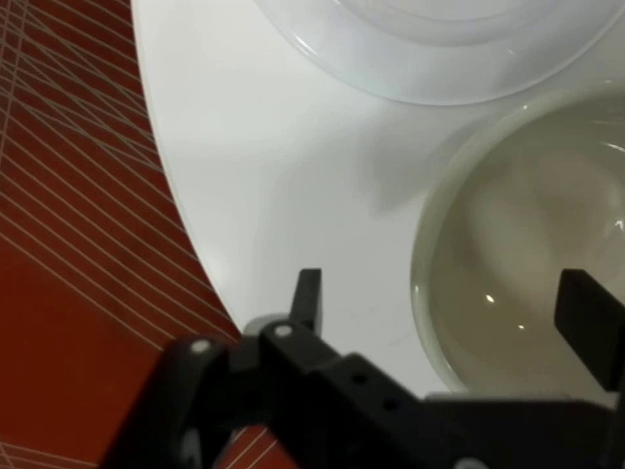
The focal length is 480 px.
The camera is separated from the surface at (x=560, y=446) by 8.0 centimeters.
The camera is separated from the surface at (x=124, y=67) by 46.8 centimeters.
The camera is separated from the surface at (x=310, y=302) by 13.3 centimeters.
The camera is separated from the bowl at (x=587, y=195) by 19.5 centimeters.
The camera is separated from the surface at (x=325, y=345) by 11.1 centimeters.
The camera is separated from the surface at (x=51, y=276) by 52.1 centimeters.
